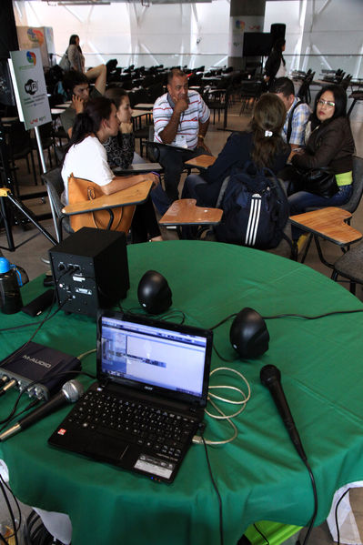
Question: The black laptop seen at (141, 395) is how far from the camera in meters? Roughly is fine. Tell me briefly.
Answer: Its depth is about 1.3 metres.

Question: distance camera the person wearing glasses seen at (322, 154)
(Unit: meters) Roughly is fine. Tell me briefly.
Answer: 3.2 metres.

Question: What's nearer the camera in this picture, the black amplifier box seen at (90, 270) or the laptop keyboard seen at (134, 422)? Tell me briefly.
Answer: The laptop keyboard is nearer.

Question: The handheld microphone seen at (281, 404) vs pixel (254, 299): is the first one farther from the camera? Return a boolean.
Answer: false

Question: How far into the scene is pixel (287, 274), counting from the camera in meters? Roughly is fine. Tell me briefly.
Answer: Roughly 1.9 metres.

Question: How much is the distance from the black laptop seen at (141, 395) to the person wearing glasses seen at (322, 154) in meters? Roughly is fine. Tell me briefly.
Answer: Approximately 2.3 metres.

Question: Pixel (118, 460) — depth in meters? Roughly is fine. Tell me briefly.
Answer: 1.2 metres.

Question: In this image, is pixel (170, 265) over 3 metres away from the camera? Return a boolean.
Answer: false

